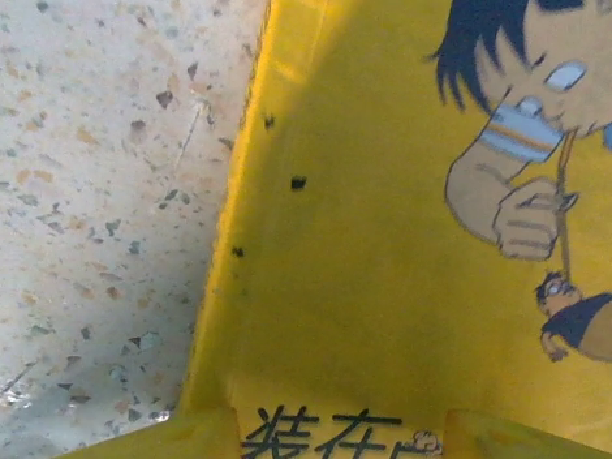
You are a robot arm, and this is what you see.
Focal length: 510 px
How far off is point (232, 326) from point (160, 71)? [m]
0.047 m
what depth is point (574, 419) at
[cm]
11.2 cm
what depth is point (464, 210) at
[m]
0.096 m
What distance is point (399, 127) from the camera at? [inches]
3.6 in
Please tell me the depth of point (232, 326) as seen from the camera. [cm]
9.1 cm
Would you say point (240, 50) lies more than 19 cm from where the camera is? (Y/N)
N
